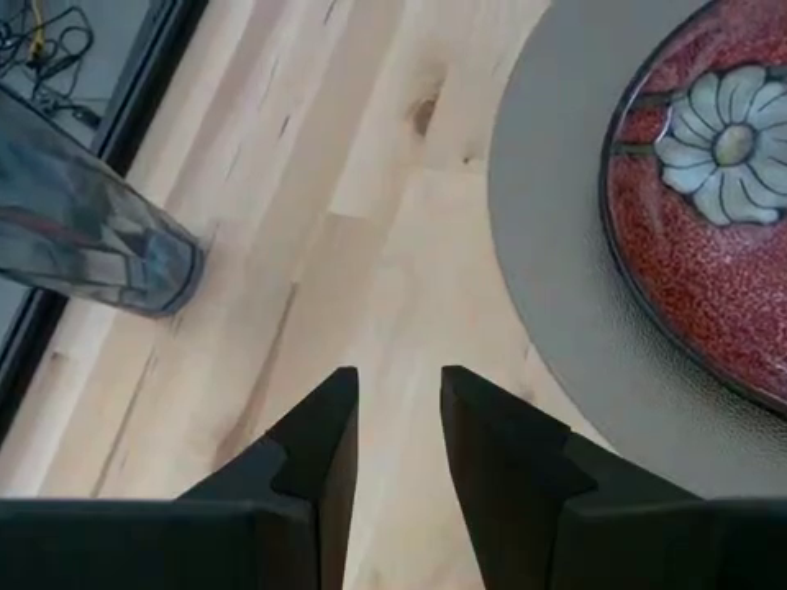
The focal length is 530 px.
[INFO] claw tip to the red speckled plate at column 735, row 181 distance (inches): 8.0
